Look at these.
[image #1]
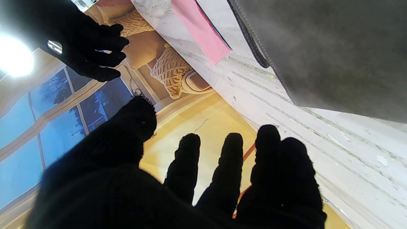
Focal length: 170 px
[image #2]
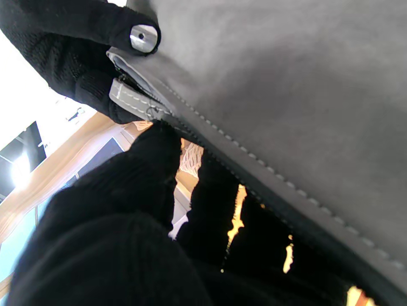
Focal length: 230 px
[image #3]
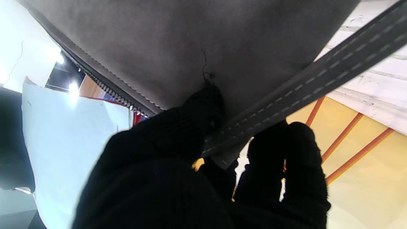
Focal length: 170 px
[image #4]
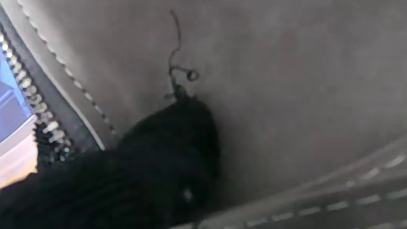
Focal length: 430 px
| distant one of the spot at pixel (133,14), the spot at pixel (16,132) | The spot at pixel (16,132) |
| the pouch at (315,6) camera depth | 11.6 cm |
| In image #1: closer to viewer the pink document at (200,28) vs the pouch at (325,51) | The pouch |
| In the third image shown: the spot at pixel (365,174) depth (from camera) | 36.8 cm |
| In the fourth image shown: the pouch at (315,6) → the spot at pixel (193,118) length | 4.1 cm |
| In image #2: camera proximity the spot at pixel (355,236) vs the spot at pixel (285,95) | The spot at pixel (355,236) |
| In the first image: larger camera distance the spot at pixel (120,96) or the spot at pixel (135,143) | The spot at pixel (120,96) |
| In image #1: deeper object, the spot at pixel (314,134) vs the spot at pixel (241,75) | The spot at pixel (241,75) |
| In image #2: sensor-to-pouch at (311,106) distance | 8.5 cm |
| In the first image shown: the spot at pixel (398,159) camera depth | 16.2 cm |
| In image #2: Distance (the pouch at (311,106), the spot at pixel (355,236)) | 4.3 cm |
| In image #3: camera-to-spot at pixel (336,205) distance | 37.1 cm |
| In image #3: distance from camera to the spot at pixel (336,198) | 37.4 cm |
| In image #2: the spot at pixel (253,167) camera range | 8.6 cm |
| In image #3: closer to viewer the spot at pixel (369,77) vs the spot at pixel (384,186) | The spot at pixel (369,77) |
